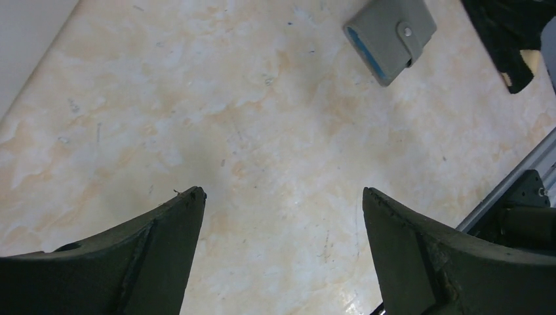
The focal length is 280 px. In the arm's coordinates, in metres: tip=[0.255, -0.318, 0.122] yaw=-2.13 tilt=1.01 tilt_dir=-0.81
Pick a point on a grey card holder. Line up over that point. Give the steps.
Grey card holder: at (391, 29)
Going straight down, the gripper lands at: (238, 190)
Error right in the picture ≈ 0.158 m
Error up in the picture ≈ 0.170 m
Picture right, in the arm's axes = (cos(yaw), sin(yaw)) = (cos(-2.13), sin(-2.13)) = (-0.531, -0.848)
Picture up, in the arm's axes = (-sin(yaw), cos(yaw)) = (0.848, -0.531)
Move = error right × picture right + error up × picture up = 0.158 × (-0.531, -0.848) + 0.170 × (0.848, -0.531) = (0.060, -0.224) m
Target = tip + move = (0.255, -0.318) + (0.060, -0.224) = (0.315, -0.542) m
Distance to move = √(0.060² + (-0.224)²) = 0.232 m
Lined up already (within 0.02 m)? 0.232 ≥ 0.02, so no
